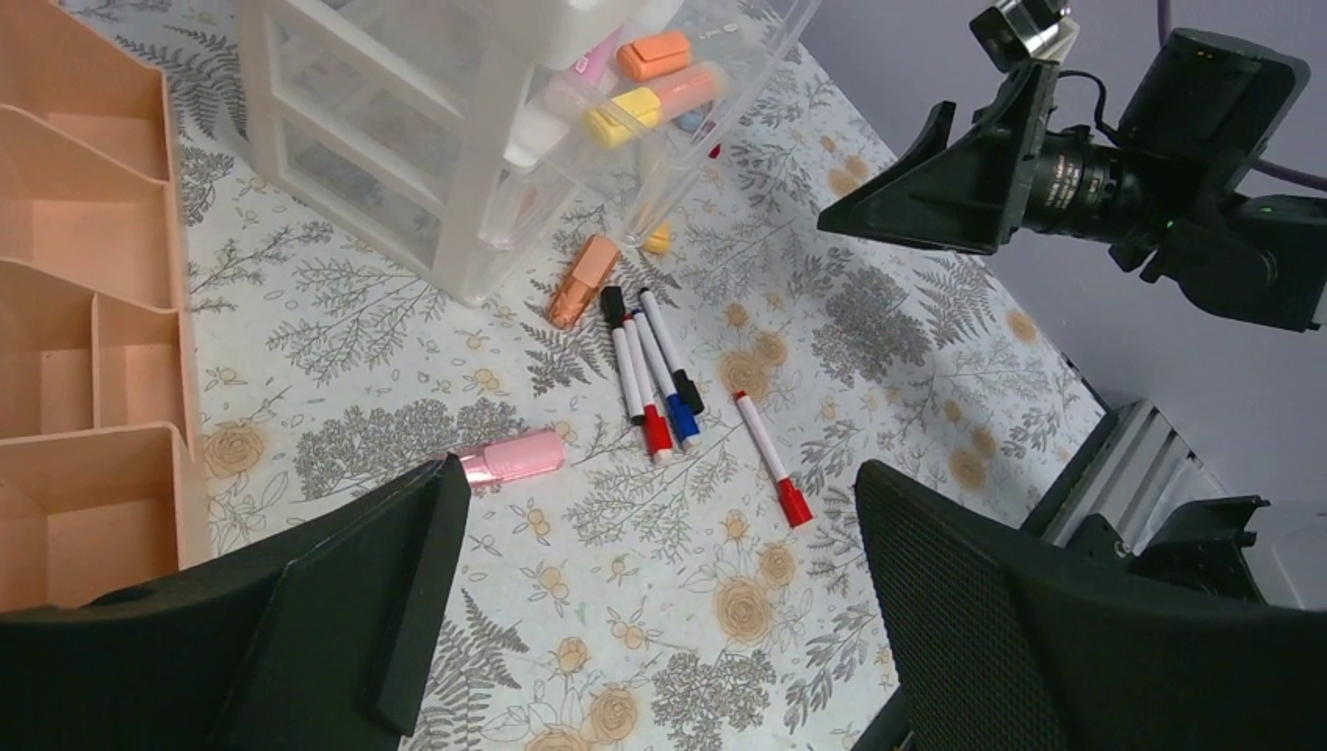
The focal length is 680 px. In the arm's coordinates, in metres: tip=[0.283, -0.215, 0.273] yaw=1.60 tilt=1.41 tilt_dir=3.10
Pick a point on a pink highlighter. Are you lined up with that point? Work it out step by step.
Pink highlighter: pixel (523, 457)
Where the gripper would land if lowered vertically: (465, 641)
Gap right in the image: about 0.017 m
Gap up in the image: about 0.104 m
Image right, in the arm's axes = (cos(yaw), sin(yaw)) = (cos(1.60), sin(1.60)) = (-0.029, 1.000)
Image up, in the arm's axes = (-sin(yaw), cos(yaw)) = (-1.000, -0.029)
Move = gap right * image right + gap up * image up = 0.017 * (-0.029, 1.000) + 0.104 * (-1.000, -0.029) = (-0.104, 0.014) m
New position = tip + move = (0.283, -0.215) + (-0.104, 0.014) = (0.179, -0.201) m
Distance to move = sqrt((-0.104)^2 + 0.014^2) = 0.105 m
Lined up (within 0.02 m)? 0.105 >= 0.02, so no
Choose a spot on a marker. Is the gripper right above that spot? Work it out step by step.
Marker: pixel (789, 496)
Where the gripper would land if lowered vertically: (465, 641)
Gap right in the image: about 0.206 m
Gap up in the image: about 0.108 m
Image right, in the arm's axes = (cos(yaw), sin(yaw)) = (cos(1.60), sin(1.60)) = (-0.029, 1.000)
Image up, in the arm's axes = (-sin(yaw), cos(yaw)) = (-1.000, -0.029)
Move = gap right * image right + gap up * image up = 0.206 * (-0.029, 1.000) + 0.108 * (-1.000, -0.029) = (-0.114, 0.203) m
New position = tip + move = (0.283, -0.215) + (-0.114, 0.203) = (0.169, -0.012) m
Distance to move = sqrt((-0.114)^2 + 0.203^2) = 0.233 m
Lined up (within 0.02 m)? 0.233 >= 0.02, so no
